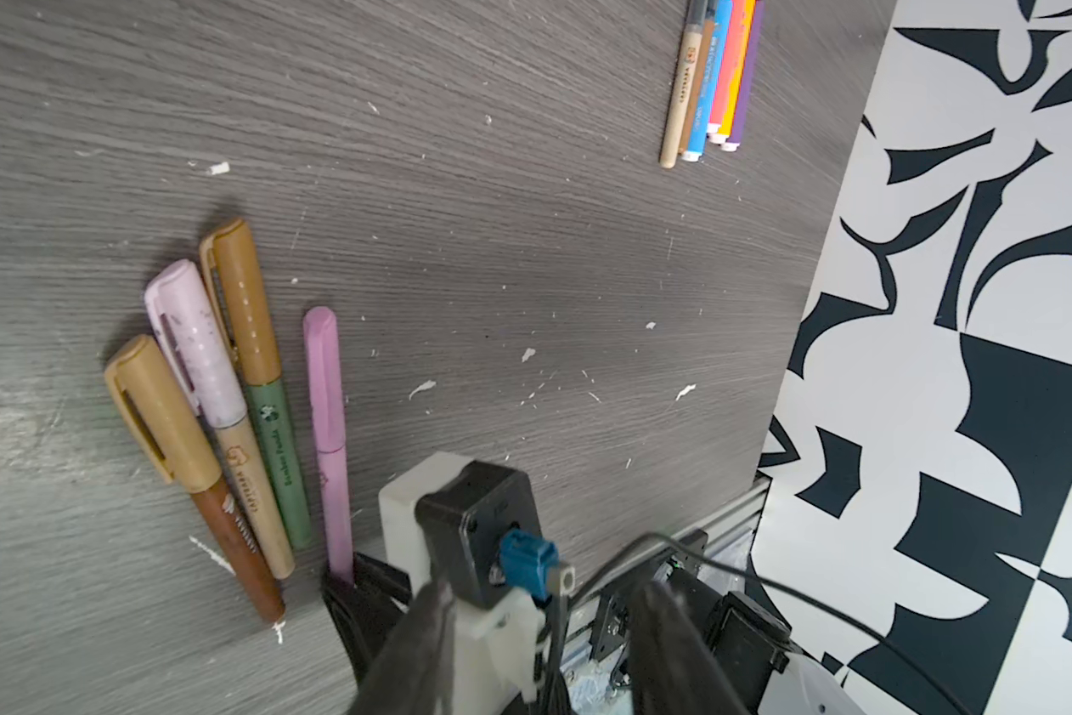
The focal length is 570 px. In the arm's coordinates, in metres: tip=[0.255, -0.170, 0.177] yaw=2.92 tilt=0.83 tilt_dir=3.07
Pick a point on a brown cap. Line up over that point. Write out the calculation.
Brown cap: pixel (147, 394)
Spot straight below the gripper: (201, 342)
Offset right in the image: about -0.019 m
Offset up in the image: about -0.011 m
Image right, in the arm's axes = (cos(yaw), sin(yaw)) = (cos(2.92), sin(2.92)) = (-0.976, 0.220)
Image up, in the arm's axes = (-sin(yaw), cos(yaw)) = (-0.220, -0.976)
Move = offset right * image right + offset up * image up = -0.019 * (-0.976, 0.220) + (-0.011) * (-0.220, -0.976) = (0.021, 0.007) m
Goal = tip + move = (0.255, -0.170) + (0.021, 0.007) = (0.276, -0.163) m
Length of the move = sqrt(0.021^2 + 0.007^2) = 0.022 m
Lined up before moving (within 0.02 m)? 0.022 >= 0.02, so no
